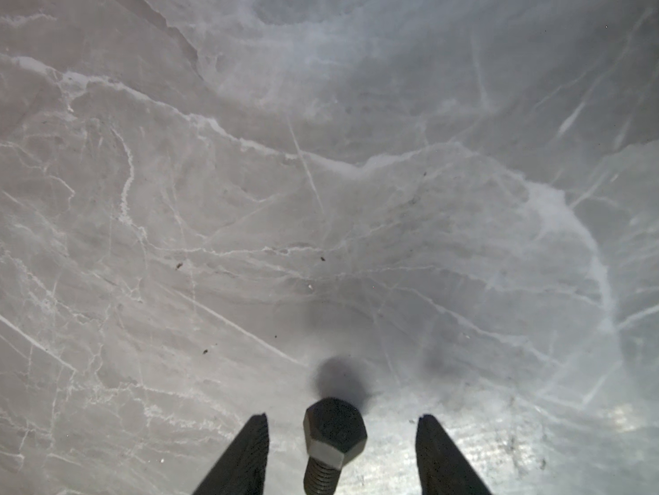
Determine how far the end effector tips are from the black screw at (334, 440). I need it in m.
0.012m

